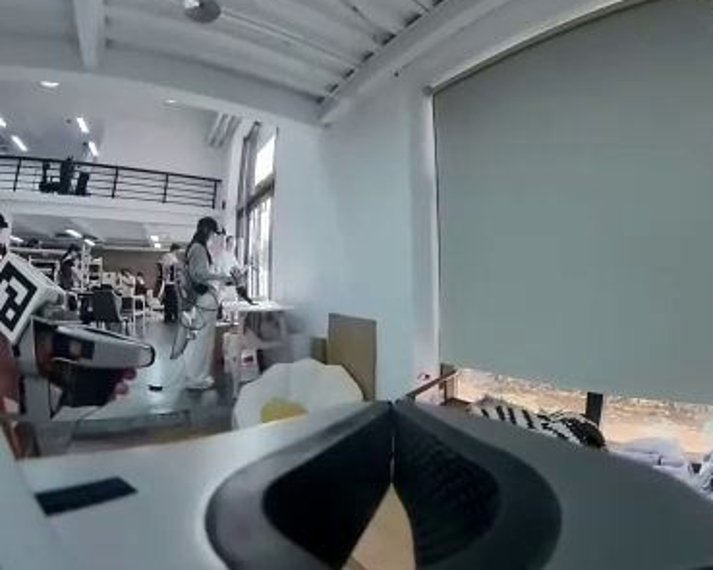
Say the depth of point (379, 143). Around 1.91 metres.
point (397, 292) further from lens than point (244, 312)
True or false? False.
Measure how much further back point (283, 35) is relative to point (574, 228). Around 0.56 metres.
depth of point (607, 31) Around 0.78 metres.
